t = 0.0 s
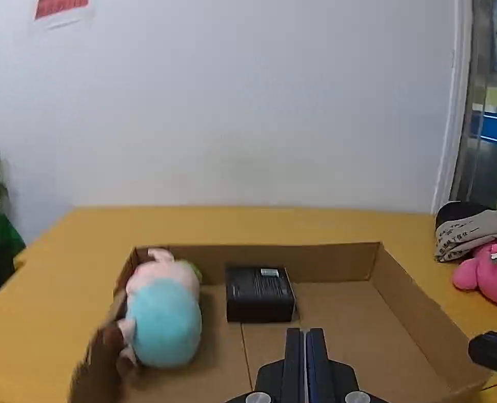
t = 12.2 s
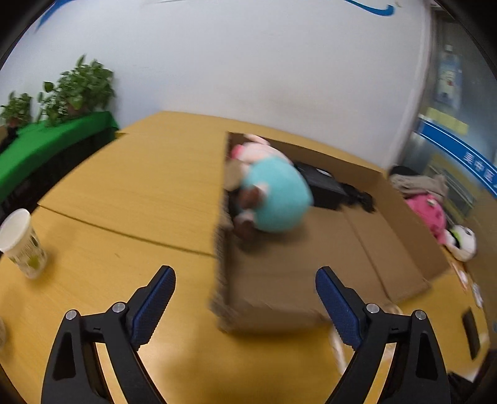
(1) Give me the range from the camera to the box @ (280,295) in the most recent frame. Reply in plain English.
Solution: 21.0 cm from the camera.
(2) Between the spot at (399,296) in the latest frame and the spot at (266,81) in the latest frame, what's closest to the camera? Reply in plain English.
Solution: That's the spot at (399,296) in the latest frame.
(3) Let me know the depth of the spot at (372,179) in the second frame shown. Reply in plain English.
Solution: I'd estimate 46.8 cm.
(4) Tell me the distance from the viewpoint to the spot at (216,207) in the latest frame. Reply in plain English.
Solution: About 31.5 cm.
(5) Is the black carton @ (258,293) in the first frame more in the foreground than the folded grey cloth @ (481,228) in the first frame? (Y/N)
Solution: Y
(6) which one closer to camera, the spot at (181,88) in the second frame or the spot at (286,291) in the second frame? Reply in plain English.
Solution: The spot at (286,291) in the second frame is in front.
